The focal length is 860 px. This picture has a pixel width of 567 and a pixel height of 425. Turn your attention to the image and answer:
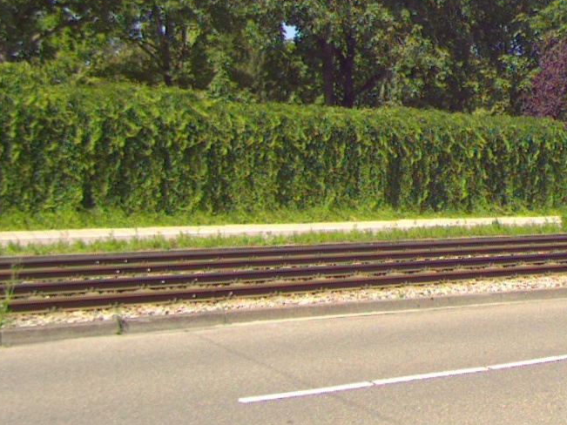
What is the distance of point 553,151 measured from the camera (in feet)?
83.8

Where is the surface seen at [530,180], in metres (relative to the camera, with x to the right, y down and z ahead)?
(7.53, -0.89, 25.43)

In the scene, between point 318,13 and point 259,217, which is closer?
point 259,217

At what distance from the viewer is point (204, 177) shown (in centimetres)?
2149

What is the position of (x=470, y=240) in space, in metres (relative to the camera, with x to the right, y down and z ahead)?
(3.47, 0.53, 15.70)

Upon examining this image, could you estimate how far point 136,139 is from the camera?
2082 cm

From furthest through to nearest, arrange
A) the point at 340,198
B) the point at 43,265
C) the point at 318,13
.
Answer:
1. the point at 318,13
2. the point at 340,198
3. the point at 43,265

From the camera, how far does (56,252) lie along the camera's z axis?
14408 mm

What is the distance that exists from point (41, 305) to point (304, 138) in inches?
523

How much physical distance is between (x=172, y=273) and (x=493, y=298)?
4509 millimetres

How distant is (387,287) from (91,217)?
11255 millimetres

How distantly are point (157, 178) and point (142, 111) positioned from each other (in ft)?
5.10

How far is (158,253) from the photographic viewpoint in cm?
1510

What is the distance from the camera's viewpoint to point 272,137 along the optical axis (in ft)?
72.1

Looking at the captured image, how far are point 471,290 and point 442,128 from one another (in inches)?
578

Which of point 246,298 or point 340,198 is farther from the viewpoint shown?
point 340,198

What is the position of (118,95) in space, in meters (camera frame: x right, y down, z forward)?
(-3.71, -2.61, 20.62)

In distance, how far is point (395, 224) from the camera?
18179mm

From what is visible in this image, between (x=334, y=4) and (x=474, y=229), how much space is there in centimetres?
1272

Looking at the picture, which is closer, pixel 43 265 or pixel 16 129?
pixel 43 265

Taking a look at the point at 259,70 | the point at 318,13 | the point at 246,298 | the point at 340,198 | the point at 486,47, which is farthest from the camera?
the point at 259,70

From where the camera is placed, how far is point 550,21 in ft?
99.2

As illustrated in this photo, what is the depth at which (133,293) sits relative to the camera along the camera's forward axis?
408 inches
